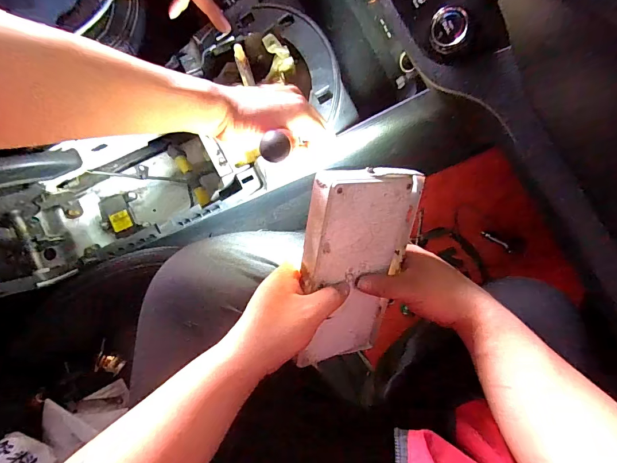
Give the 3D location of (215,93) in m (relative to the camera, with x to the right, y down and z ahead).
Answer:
(-0.078, -0.115, 0.299)

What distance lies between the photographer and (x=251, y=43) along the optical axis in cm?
56.4

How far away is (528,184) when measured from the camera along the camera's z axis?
0.34m

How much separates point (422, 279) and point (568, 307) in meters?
0.18

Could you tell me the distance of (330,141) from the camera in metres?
0.46

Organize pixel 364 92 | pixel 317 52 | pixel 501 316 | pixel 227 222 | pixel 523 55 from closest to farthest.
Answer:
pixel 523 55, pixel 501 316, pixel 317 52, pixel 364 92, pixel 227 222

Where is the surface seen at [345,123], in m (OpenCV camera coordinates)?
(0.046, -0.136, 0.458)

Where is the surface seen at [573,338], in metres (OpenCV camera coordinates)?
(0.289, 0.117, 0.401)

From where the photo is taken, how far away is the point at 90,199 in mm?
706

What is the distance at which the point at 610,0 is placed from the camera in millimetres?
222

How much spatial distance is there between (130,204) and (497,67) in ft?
2.18

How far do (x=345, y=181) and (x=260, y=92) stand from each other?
0.402ft

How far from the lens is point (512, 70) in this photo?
31.6 centimetres

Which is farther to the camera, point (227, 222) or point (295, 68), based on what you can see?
point (227, 222)

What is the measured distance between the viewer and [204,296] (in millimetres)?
357

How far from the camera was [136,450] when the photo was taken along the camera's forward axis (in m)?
0.28

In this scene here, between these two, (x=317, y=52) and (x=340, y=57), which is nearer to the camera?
(x=317, y=52)

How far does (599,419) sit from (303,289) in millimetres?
270

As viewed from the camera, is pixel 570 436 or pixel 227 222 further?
pixel 227 222

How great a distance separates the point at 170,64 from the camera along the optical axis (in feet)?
1.67

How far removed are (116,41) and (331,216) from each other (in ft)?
1.43

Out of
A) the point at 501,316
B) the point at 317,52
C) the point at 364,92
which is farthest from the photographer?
the point at 364,92

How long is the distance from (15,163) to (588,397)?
0.71 metres
